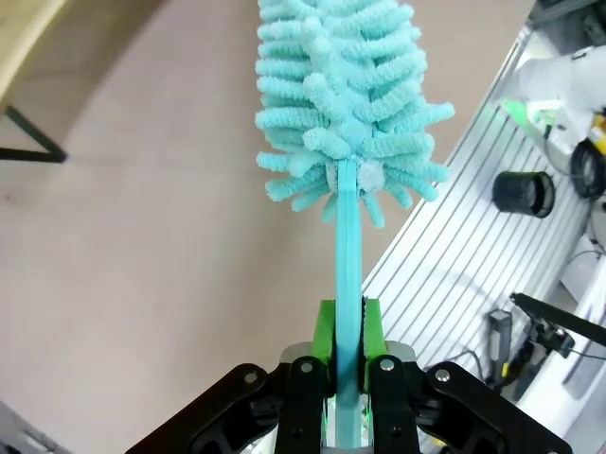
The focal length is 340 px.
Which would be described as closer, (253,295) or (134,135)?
(134,135)

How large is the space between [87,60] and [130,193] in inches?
6.75

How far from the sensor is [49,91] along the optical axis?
30.2 cm

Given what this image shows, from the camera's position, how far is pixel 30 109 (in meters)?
0.300

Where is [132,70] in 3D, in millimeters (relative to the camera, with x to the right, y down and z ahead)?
(-191, -180, 320)

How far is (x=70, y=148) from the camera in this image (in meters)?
0.320

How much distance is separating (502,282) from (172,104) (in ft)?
2.181

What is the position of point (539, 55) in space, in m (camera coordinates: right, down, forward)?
(0.508, -0.382, 0.549)

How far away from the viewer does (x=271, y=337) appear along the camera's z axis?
396 millimetres

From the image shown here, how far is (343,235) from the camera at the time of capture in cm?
13.1

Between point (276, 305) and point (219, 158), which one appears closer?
point (219, 158)

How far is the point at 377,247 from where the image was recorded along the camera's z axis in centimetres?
40.2

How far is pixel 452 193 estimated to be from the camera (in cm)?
57.2

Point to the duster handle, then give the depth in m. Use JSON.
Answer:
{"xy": [348, 256], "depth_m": 0.129}

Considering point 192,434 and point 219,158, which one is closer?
point 192,434

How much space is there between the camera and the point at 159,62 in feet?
1.068

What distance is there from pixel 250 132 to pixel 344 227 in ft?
0.851

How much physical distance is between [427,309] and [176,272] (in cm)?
44.6
